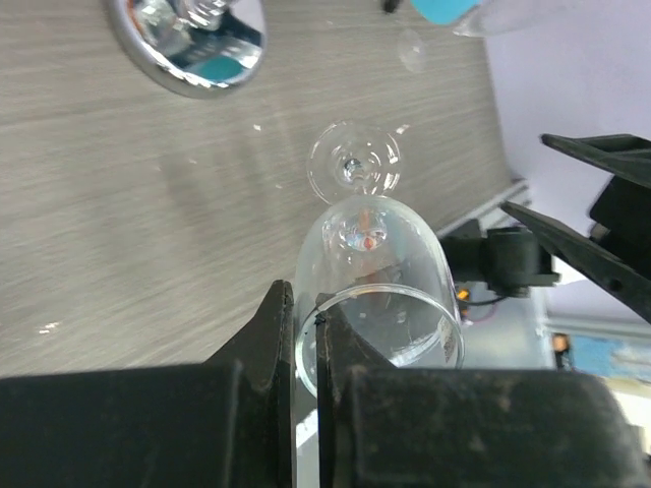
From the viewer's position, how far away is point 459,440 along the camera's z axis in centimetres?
3.1

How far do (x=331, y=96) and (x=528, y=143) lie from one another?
46.3 cm

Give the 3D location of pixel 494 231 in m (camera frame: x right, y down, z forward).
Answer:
(0.219, -0.016, 0.569)

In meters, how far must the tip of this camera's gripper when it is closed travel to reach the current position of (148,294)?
0.26

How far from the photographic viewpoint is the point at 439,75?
0.66 metres

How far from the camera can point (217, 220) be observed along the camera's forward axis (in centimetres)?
40.6

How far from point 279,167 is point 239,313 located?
0.15 metres

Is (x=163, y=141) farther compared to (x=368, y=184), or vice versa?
(x=368, y=184)

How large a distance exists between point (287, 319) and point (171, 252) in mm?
289

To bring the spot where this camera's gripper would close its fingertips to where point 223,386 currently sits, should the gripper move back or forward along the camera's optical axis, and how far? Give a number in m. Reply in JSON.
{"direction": "back", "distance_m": 0.109}

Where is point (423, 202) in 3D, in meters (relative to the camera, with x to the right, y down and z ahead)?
(0.139, -0.058, 0.624)

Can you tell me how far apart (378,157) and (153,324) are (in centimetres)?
34.0

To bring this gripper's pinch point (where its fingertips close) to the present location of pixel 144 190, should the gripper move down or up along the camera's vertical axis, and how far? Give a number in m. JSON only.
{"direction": "up", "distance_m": 0.063}

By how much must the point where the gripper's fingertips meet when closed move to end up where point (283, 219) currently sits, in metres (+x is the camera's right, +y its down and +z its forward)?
(-0.039, -0.045, 0.309)

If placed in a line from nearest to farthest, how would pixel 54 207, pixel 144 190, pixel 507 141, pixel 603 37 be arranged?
pixel 54 207, pixel 144 190, pixel 603 37, pixel 507 141

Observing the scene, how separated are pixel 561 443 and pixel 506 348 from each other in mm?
821

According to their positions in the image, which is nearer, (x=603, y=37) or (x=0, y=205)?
(x=0, y=205)

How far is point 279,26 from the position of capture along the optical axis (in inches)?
18.07

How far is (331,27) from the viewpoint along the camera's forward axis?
50.9 cm

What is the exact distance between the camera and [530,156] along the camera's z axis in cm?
80.8

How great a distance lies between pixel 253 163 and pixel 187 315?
160 millimetres

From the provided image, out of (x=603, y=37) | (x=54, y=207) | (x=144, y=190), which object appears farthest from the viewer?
(x=603, y=37)

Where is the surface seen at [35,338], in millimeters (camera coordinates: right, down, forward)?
(-206, 67, 307)

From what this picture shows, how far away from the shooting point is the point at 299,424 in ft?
1.51

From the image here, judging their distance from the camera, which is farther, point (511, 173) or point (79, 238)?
point (511, 173)

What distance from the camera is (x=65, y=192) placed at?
322 mm

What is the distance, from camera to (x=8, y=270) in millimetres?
298
